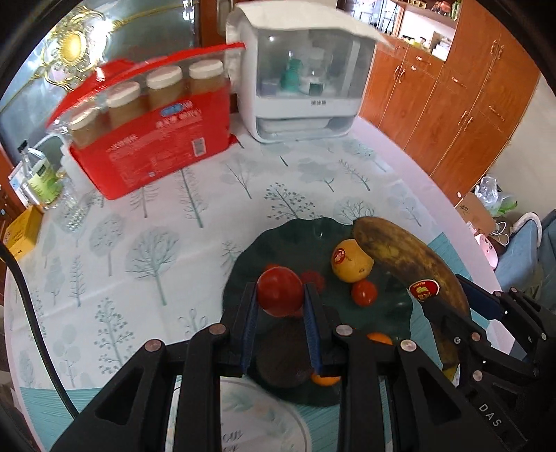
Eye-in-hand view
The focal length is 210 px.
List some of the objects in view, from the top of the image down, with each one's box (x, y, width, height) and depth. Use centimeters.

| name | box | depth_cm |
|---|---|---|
| red package of jars | [47, 42, 198, 157] | 22.6 |
| wooden cabinet | [359, 49, 44, 78] | 129.5 |
| wooden cabinet | [379, 62, 56, 86] | 120.6 |
| banana | [352, 217, 119, 153] | 12.6 |
| dark green plate | [223, 218, 189, 188] | 28.7 |
| yellow fruit with sticker | [331, 239, 43, 44] | 23.8 |
| orange fruit | [311, 372, 30, 15] | 18.5 |

